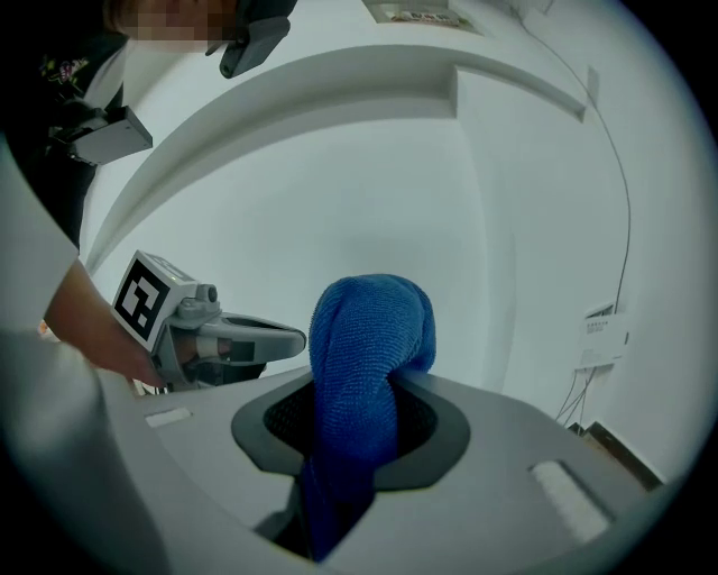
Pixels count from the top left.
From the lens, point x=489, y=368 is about 16.1 inches away.
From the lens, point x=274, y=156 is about 17.2 inches away.
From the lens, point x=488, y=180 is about 13.5 inches away.
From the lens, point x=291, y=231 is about 18.0 inches away.
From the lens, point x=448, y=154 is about 15.5 inches away.
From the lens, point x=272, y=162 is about 17.3 inches away.
